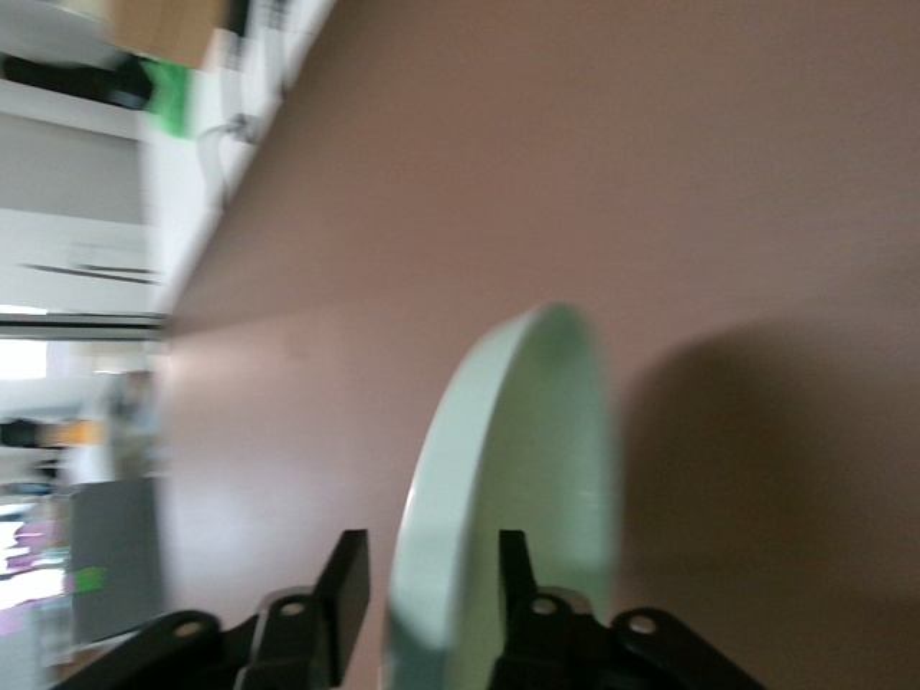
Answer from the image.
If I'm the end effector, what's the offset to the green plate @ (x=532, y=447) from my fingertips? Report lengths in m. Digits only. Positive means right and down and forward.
(0.037, -0.019, 0.057)
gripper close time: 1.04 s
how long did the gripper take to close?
The gripper took 1.04 s to close.
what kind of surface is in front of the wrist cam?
a smooth, plain brownish surface
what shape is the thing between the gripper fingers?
It's rounded and shallow with a raised rim, like a dish.
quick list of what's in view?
pale green dish, black gripper fingers, brownish surface, cables, blurry room background
